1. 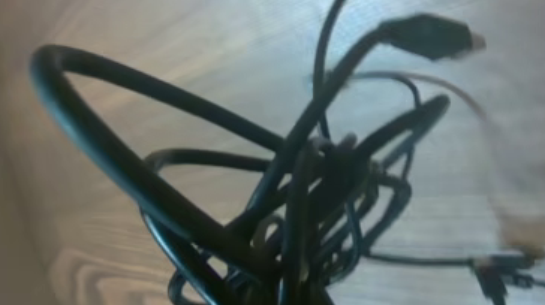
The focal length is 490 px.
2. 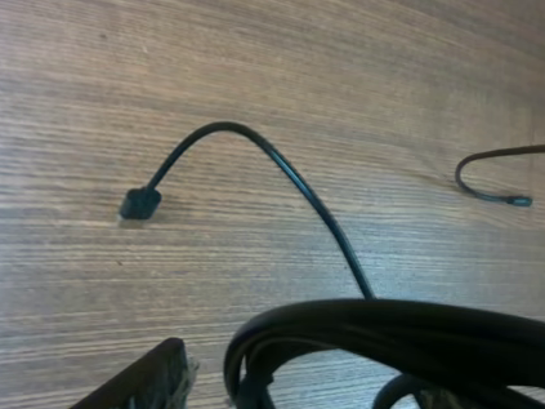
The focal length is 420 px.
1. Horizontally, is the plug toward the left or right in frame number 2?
left
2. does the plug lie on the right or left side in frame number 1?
right
